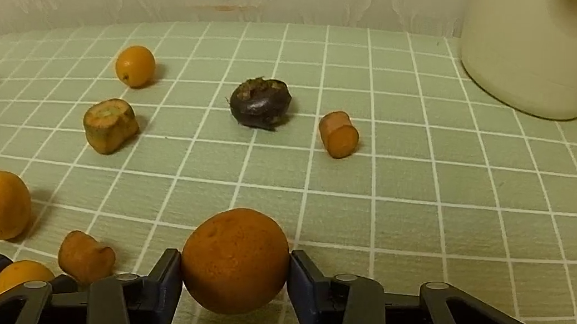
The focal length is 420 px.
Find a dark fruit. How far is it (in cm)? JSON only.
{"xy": [259, 103], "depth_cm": 26.1}
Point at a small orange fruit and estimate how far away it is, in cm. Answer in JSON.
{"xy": [135, 65], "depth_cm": 31.0}
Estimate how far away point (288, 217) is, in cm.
21.6
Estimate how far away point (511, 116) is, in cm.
25.8
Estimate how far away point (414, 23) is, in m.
0.37
